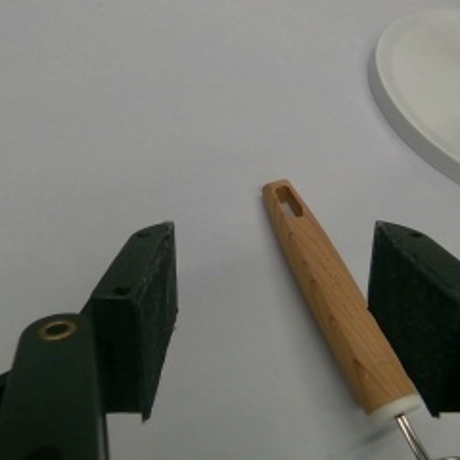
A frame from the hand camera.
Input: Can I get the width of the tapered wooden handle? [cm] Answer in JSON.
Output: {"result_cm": 2.1}
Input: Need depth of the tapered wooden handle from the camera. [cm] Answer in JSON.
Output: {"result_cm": 14.9}
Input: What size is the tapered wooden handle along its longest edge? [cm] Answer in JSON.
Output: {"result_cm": 11.5}
